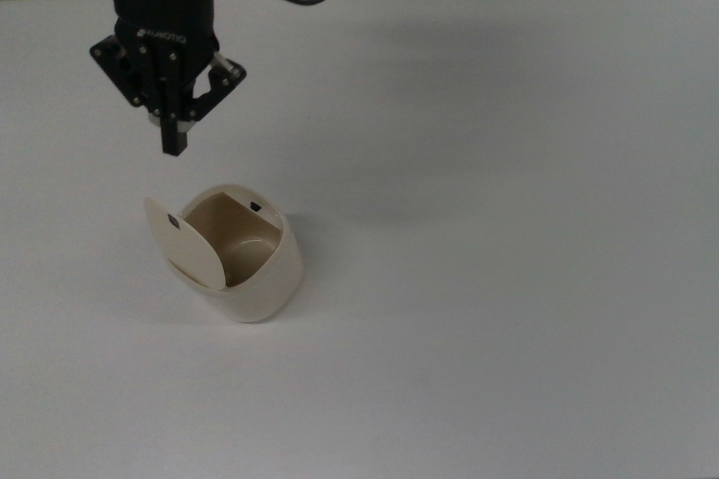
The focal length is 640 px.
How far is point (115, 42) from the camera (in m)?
0.537
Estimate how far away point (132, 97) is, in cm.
55.7
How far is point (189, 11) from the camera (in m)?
0.495
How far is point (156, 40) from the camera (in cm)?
52.4
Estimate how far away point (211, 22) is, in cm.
52.3
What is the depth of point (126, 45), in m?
0.529
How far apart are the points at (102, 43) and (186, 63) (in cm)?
7.6
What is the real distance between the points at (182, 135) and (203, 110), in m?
0.043
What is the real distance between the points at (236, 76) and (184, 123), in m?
0.073
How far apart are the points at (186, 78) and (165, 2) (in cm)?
7.4
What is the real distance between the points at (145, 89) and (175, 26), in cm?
8.0
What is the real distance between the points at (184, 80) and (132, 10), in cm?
7.2
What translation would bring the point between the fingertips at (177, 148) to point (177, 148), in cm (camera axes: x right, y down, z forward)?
0.6, 0.2, -1.2
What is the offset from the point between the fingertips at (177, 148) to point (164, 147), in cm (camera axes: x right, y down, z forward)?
-0.6, 0.1, -1.2
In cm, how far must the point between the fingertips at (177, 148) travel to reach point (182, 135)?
2.2
